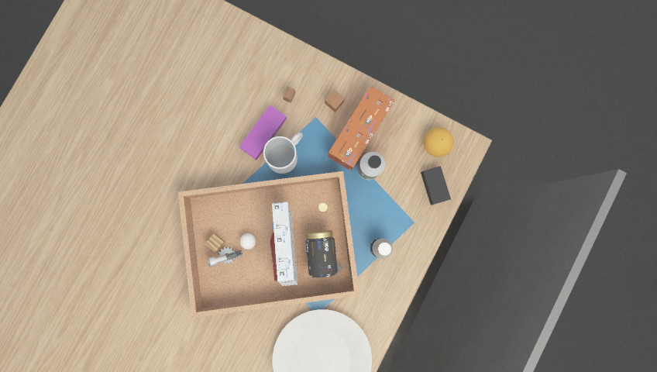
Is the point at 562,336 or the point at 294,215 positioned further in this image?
the point at 562,336

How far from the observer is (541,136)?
229.6cm

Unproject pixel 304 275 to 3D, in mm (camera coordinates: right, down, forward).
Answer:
(-59, 225, 1357)

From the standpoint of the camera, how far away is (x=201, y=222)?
4.462ft

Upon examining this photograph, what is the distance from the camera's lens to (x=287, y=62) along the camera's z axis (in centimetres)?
140.8

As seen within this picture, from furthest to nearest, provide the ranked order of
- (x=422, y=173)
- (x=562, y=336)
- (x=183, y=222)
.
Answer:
(x=562, y=336)
(x=422, y=173)
(x=183, y=222)

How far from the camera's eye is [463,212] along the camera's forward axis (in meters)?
2.257

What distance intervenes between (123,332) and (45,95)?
0.633m

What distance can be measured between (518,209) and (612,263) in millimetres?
864

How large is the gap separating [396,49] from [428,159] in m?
1.047

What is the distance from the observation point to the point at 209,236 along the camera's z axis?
1357 mm

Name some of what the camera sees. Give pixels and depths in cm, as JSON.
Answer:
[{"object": "box", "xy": [284, 244], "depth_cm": 121.1}, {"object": "block", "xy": [214, 242], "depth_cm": 132.4}]

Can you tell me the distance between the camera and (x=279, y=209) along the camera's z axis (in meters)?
1.234

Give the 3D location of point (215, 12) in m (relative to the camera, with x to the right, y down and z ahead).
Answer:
(-0.295, -0.456, 1.414)

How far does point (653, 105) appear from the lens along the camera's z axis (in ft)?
7.621

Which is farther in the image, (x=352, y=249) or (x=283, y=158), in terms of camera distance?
(x=283, y=158)

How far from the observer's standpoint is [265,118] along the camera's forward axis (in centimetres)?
136.4

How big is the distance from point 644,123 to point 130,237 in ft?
6.974
